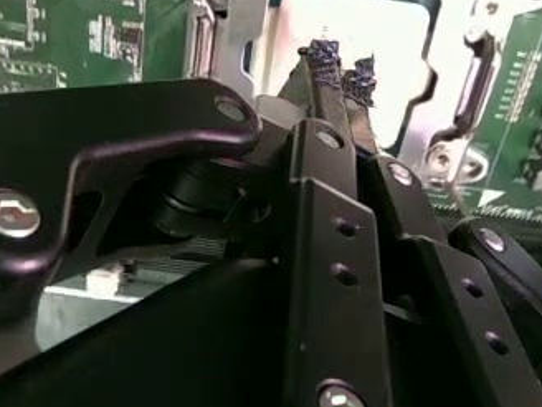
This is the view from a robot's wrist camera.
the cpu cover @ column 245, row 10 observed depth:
16 cm.
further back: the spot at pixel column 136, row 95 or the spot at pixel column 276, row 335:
The spot at pixel column 136, row 95.
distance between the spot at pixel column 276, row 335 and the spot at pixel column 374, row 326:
1 cm.
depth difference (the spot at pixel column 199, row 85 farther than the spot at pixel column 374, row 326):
4 cm.
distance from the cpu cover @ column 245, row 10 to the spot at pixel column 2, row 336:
11 cm.
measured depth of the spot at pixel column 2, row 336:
7 cm.
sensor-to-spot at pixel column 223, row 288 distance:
8 cm.
